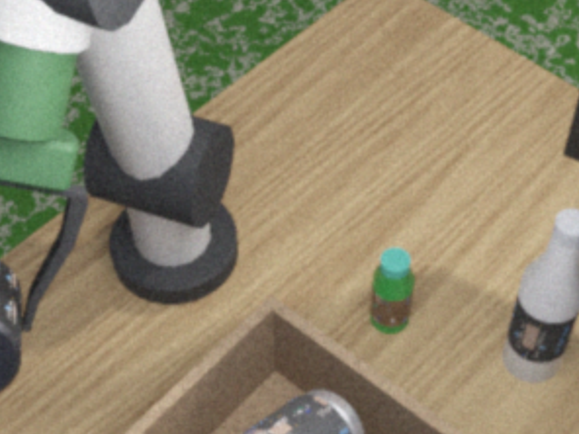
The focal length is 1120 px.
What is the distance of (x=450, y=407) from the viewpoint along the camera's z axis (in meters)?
1.137

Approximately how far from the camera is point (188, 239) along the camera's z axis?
3.879 ft

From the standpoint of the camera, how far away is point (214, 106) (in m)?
1.403

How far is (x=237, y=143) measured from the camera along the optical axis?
1.364 m
